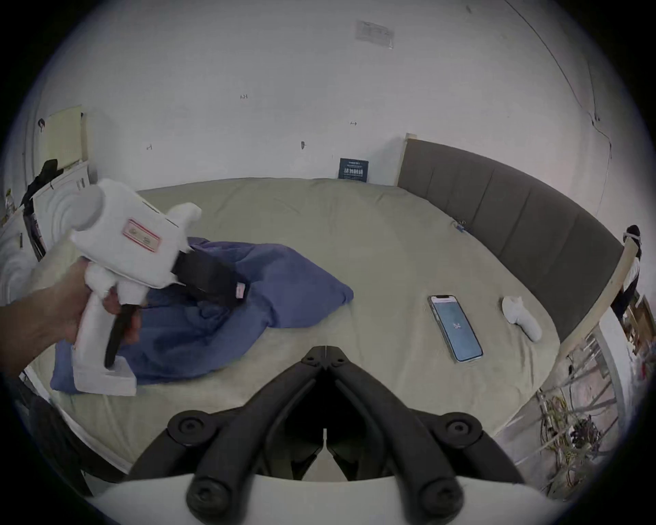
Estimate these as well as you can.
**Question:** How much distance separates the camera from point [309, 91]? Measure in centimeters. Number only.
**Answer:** 74.9

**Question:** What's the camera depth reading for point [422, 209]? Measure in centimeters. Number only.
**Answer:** 67.5

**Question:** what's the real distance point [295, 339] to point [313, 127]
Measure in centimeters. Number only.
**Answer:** 104.3

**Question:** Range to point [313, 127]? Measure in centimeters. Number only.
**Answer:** 87.8

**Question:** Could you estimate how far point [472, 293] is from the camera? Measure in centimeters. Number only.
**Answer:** 34.9

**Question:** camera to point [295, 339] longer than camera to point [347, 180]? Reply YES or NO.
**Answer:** NO

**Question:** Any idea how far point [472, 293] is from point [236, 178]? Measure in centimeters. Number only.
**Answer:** 108.8

